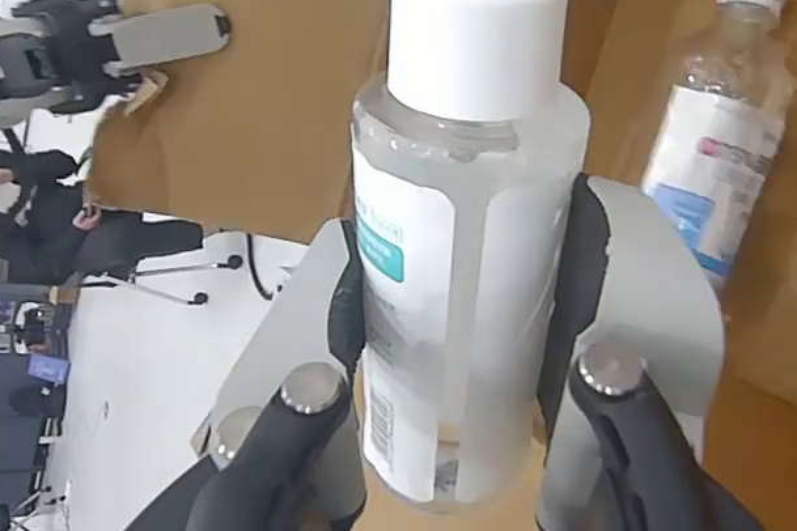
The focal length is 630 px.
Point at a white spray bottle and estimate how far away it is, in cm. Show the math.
Pixel: (470, 136)
Endpoints: (354, 118), (588, 118)
Apparent size = 588 - 354 = 234 px
Physical size ~ 3.7 cm
Depth = focal length * physical size / apparent size = 630 * 3.7 / 234 = 10.0 cm
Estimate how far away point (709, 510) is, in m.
0.07
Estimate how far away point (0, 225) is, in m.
2.02
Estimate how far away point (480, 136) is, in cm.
9.3
